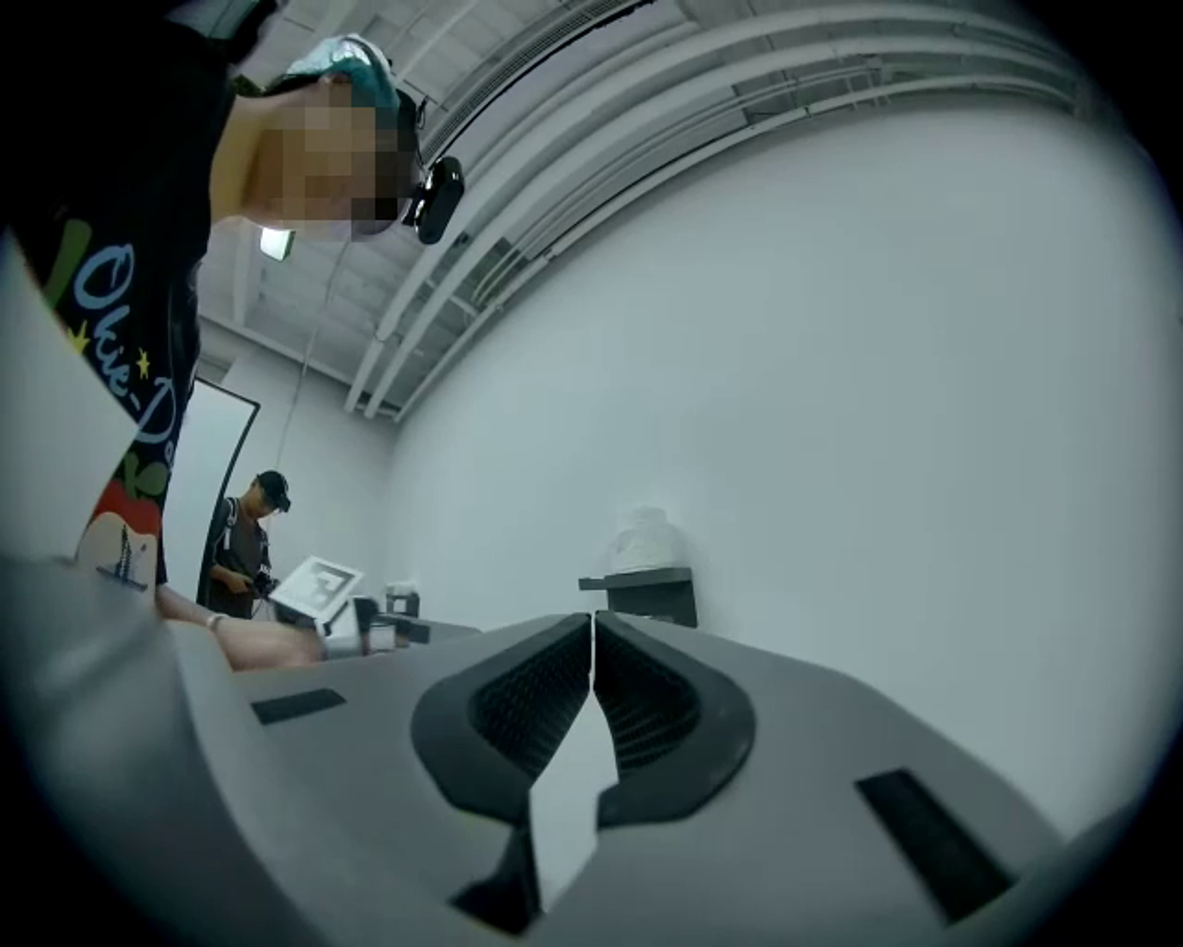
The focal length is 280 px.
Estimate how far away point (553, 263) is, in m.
1.29
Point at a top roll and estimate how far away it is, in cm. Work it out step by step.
Location: (646, 539)
Edges: (641, 507), (648, 568)
Size in the image = √((648 - 641)² + (568 - 507)²) = 61 px
Real size ≈ 9.3 cm
Distance = focal length · real size / size in the image = 280 · 9.3 / 61 = 42.7 cm
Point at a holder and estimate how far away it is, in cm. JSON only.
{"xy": [642, 592], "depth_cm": 46.8}
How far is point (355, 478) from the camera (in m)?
1.76
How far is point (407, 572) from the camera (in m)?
1.16
